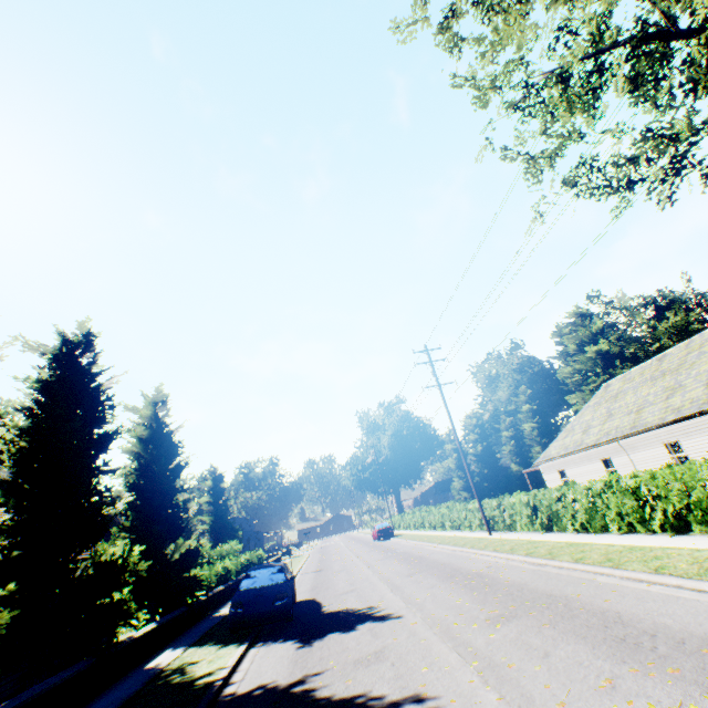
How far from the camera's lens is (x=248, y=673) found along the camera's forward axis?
25.0ft

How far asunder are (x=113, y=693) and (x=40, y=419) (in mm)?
7348

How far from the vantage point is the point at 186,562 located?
15.2 metres

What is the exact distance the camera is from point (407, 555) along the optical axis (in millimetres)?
20156

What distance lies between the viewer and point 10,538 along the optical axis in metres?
8.80

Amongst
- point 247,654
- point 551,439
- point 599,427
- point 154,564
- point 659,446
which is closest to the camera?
point 247,654

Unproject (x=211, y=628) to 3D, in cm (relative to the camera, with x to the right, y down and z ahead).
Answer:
(-507, 980, 1262)

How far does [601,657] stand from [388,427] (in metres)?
63.5

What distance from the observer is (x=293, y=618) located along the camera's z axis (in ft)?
38.1

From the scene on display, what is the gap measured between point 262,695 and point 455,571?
853cm

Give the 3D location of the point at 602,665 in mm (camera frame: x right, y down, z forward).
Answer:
(3247, 4072, 4629)

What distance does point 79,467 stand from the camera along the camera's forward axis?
34.8ft

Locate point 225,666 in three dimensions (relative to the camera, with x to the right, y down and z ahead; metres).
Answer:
(-2.93, 7.10, 8.04)

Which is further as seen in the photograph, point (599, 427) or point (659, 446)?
point (599, 427)

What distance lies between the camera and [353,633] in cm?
852

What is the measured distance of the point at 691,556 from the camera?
767 cm

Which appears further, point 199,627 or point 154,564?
point 154,564

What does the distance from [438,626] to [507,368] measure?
217 ft

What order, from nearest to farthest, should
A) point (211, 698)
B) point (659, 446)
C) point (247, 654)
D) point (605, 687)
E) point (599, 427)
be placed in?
point (605, 687), point (211, 698), point (247, 654), point (659, 446), point (599, 427)

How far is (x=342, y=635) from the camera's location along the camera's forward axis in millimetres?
8562

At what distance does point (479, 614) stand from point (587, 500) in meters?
7.78

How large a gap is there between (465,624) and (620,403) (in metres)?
23.5

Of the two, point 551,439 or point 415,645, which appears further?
point 551,439
